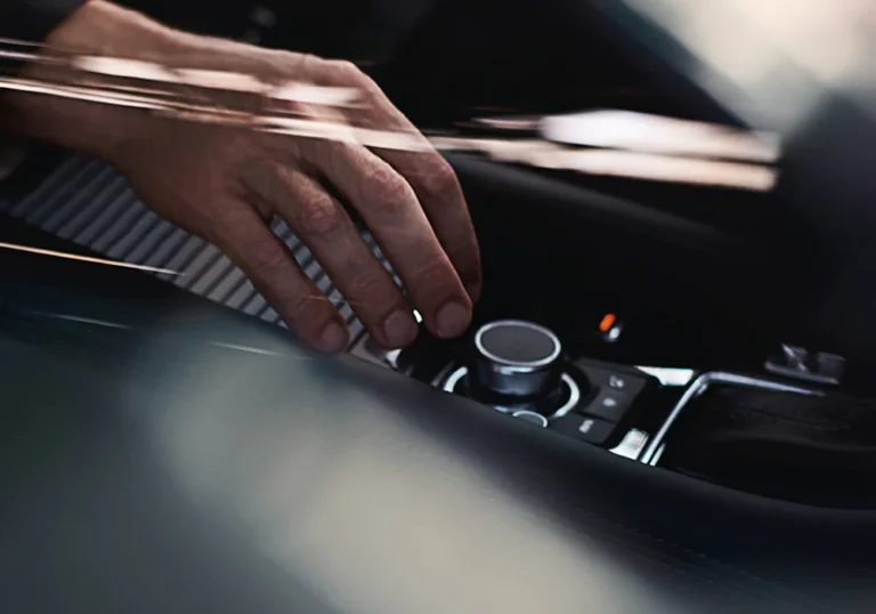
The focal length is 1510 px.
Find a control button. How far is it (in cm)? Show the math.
Location: (517, 360)
Edges: (475, 349), (561, 370)
Size in the image = √((561 - 475)² + (370 - 349)²) = 89 px
Physical size ≈ 3.9 cm
Distance = focal length × physical size / size in the image = 1510 × 3.9 / 89 = 66.2 cm
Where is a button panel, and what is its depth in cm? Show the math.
Location: (601, 402)
Edges: (574, 437), (629, 368)
Size in the image = √((629 - 574)² + (437 - 368)²) = 88 px
Physical size ≈ 3.9 cm
Distance = focal length × physical size / size in the image = 1510 × 3.9 / 88 = 66.9 cm
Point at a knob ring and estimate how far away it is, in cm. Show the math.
Location: (518, 363)
Edges: (475, 340), (559, 353)
Size in the image = √((559 - 475)² + (353 - 340)²) = 85 px
Physical size ≈ 3.7 cm
Distance = focal length × physical size / size in the image = 1510 × 3.7 / 85 = 65.7 cm
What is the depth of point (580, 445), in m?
0.646
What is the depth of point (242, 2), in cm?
67.4
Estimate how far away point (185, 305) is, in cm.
71.2
